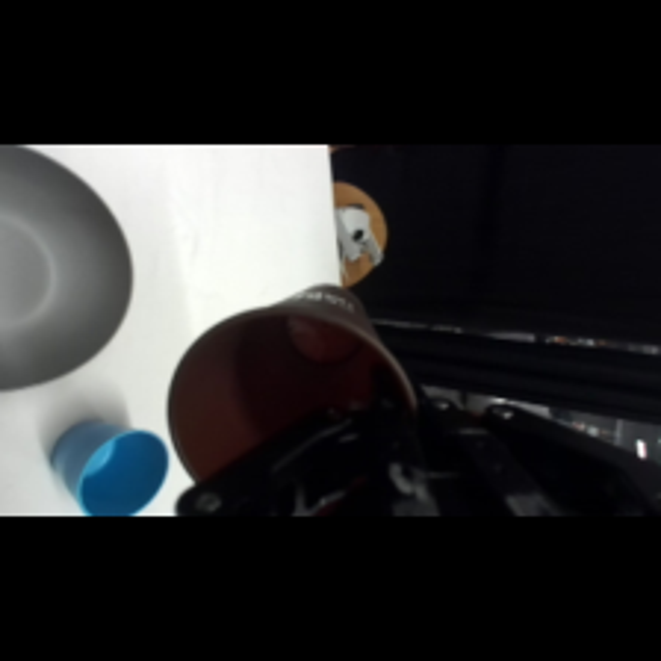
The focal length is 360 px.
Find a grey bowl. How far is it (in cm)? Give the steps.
Pixel: (66, 261)
Endpoints: (66, 172), (66, 373)
Apparent size = 373 − 172 = 201 px
Actual size ≈ 15.9 cm
Distance = focal length × actual size ÷ apparent size = 360 × 15.9 ÷ 201 = 28.5 cm
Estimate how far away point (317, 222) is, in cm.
60.5
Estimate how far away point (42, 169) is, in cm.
27.6
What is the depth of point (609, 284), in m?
1.159
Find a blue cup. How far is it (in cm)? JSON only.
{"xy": [107, 470], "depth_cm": 35.4}
